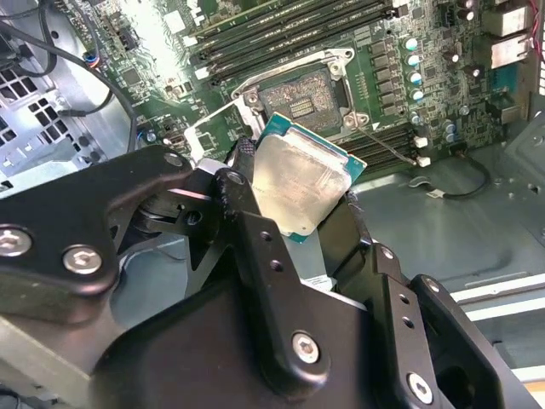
Checking: how far is the point at [51, 223] from my camera right now?

Approx. 64 mm.

The point at [123, 123] closer than 240 mm to the lens? Return a boolean.

False

Depth-wise, the point at [303, 45] or the point at [199, 173]: which comes first?

The point at [199, 173].

Where along the depth axis is the point at [82, 20], counting from the camera?

Approx. 249 mm.

